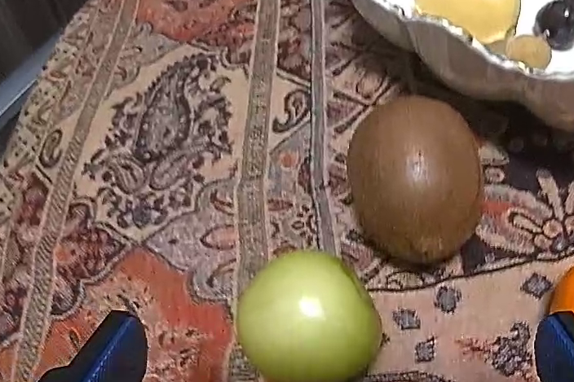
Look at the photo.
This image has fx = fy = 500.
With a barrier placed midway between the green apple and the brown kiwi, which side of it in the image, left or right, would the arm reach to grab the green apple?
left
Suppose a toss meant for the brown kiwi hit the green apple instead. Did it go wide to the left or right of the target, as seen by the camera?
left
